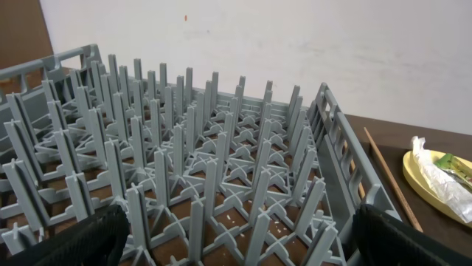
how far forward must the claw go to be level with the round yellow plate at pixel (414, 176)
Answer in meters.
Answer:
Something like 0.235 meters.
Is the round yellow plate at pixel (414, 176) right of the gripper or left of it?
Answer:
I'd say right.
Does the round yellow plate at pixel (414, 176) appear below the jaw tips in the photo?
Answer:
No.
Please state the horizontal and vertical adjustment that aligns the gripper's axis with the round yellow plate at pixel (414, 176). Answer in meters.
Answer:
Shift 0.278 meters right and 0.154 meters down.
